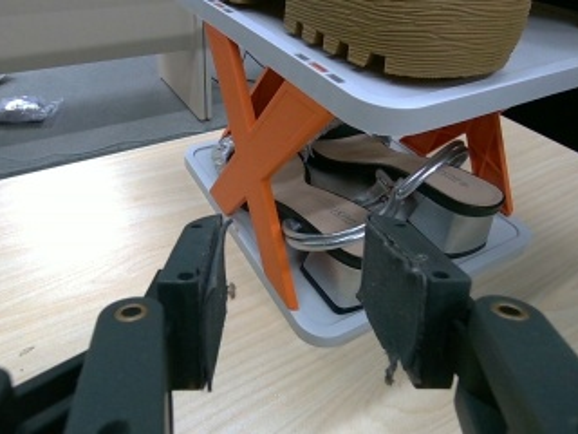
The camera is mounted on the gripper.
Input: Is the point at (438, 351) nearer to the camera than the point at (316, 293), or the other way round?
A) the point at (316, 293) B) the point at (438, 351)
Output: B)
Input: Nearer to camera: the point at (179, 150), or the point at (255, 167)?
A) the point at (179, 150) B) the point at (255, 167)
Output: B)
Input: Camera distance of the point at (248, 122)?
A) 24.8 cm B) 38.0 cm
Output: A)
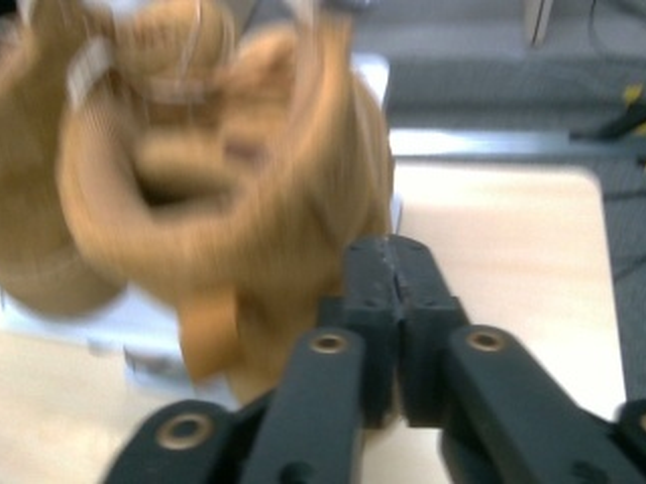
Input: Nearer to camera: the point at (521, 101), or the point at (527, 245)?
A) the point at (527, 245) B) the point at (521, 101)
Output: A)
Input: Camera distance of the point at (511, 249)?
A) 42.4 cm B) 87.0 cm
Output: A)
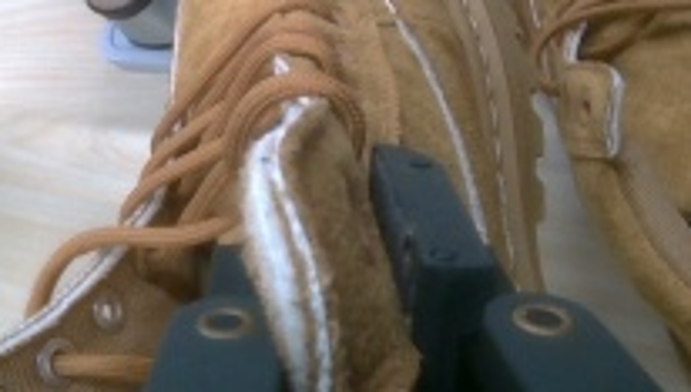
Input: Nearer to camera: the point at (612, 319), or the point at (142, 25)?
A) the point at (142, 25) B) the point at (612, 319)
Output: B)
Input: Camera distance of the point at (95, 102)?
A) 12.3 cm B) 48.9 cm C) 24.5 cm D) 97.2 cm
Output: B)
